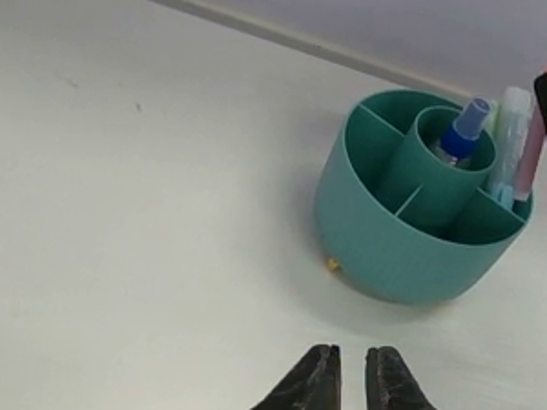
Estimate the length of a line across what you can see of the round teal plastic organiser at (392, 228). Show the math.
Physical size ≈ 14.2 cm
Edges: (340, 134), (486, 271)
Size in pixels = √((486 - 340)² + (271 - 134)²) = 200 px
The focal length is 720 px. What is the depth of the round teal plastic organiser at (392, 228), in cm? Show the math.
Distance from the camera = focal length × physical size / size in pixels = 720 × 14.2 / 200 = 51.1 cm
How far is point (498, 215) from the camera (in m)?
0.501
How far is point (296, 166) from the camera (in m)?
0.586
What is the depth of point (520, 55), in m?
0.716
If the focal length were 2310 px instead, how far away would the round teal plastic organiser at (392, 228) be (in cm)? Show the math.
Distance from the camera = focal length × physical size / size in pixels = 2310 × 14.2 / 200 = 164.0 cm
